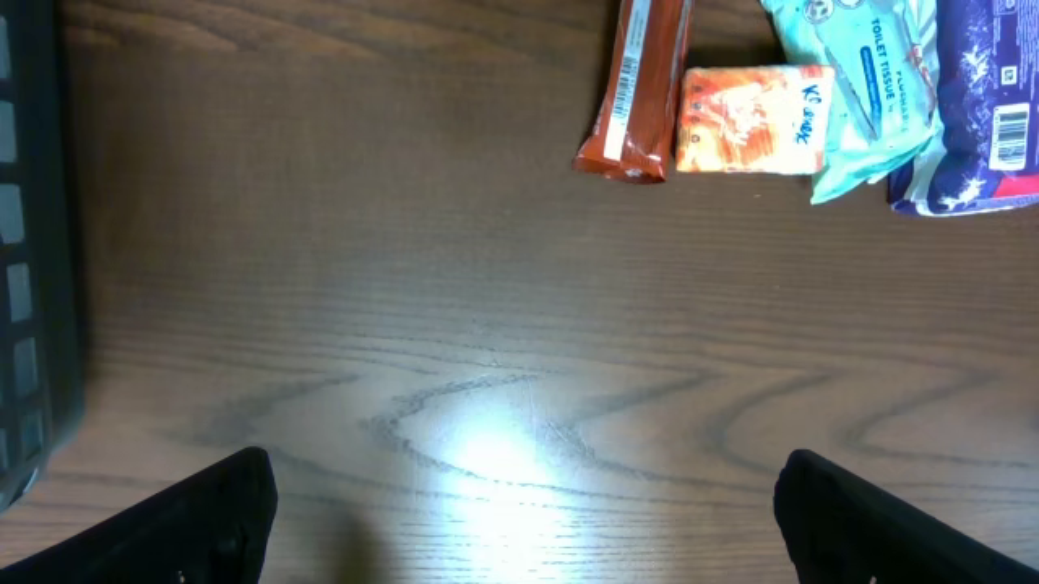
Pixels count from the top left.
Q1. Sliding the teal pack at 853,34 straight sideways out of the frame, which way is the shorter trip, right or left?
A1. right

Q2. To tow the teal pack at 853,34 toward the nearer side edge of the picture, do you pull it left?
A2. no

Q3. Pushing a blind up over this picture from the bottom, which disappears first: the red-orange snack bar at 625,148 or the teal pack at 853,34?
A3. the red-orange snack bar

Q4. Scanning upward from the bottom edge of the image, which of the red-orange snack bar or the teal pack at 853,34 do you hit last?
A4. the teal pack

